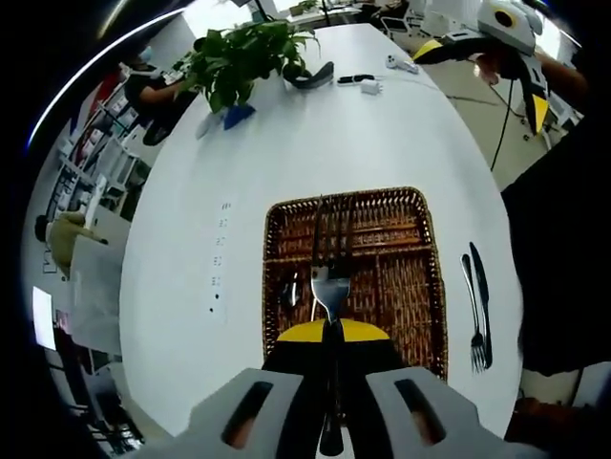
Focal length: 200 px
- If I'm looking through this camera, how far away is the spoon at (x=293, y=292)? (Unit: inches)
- 12.2 in.
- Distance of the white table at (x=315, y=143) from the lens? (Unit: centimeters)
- 42.3 cm.
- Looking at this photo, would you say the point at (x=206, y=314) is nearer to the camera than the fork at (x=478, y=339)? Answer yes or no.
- No.
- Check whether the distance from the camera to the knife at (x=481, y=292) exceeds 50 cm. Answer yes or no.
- No.
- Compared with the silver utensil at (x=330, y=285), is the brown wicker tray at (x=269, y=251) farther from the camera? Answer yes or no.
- Yes.
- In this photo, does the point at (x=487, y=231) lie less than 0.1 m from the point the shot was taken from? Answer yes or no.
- No.
